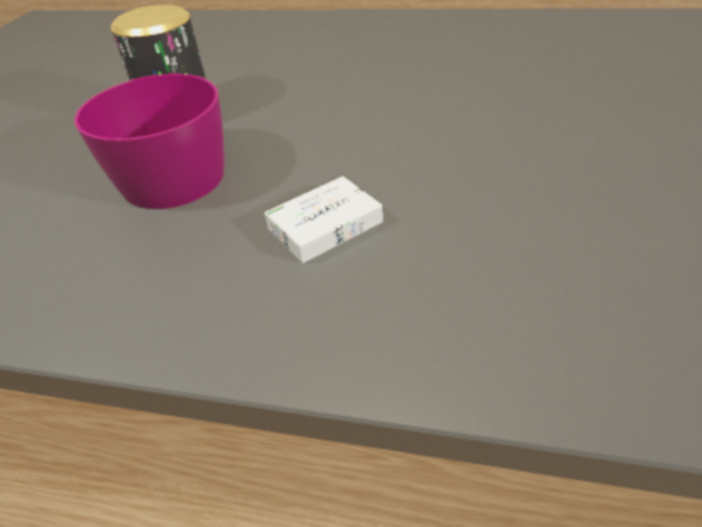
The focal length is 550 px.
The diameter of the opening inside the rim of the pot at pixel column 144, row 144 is 11 centimeters.
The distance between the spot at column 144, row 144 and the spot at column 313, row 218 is 14 centimeters.
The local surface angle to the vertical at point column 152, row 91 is 5 degrees.
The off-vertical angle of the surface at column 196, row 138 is 6 degrees.
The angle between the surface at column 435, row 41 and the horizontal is 0 degrees.
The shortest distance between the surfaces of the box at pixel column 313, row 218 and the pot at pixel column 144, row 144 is 8 centimeters.
